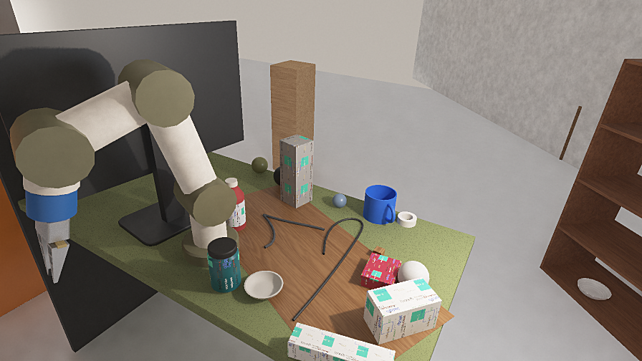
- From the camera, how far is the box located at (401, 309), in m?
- Approx. 0.668m.
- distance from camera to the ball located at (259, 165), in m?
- Approx. 1.244m.
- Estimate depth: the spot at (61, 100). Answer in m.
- Approx. 0.726m.
